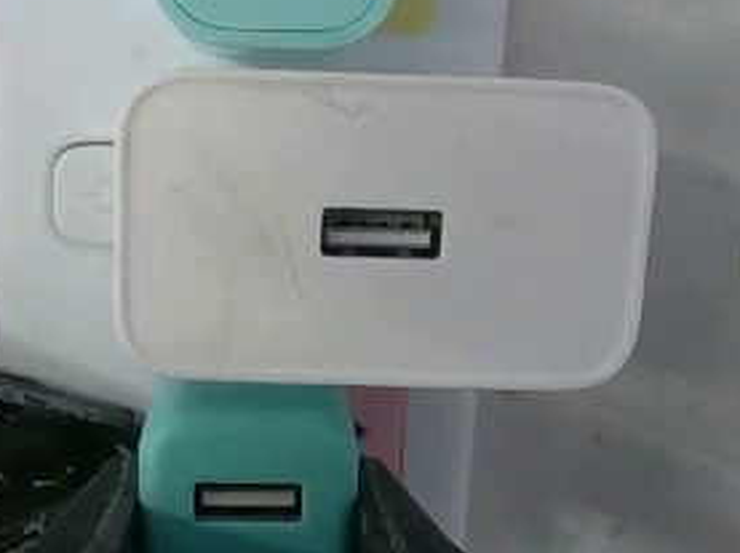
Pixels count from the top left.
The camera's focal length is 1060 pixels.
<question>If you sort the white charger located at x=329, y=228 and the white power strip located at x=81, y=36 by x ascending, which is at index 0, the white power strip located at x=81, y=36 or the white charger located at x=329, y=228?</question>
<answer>the white power strip</answer>
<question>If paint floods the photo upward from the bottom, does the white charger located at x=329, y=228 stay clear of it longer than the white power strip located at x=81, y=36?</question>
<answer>no</answer>
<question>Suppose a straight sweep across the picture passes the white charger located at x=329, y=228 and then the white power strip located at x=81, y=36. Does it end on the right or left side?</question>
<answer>left</answer>
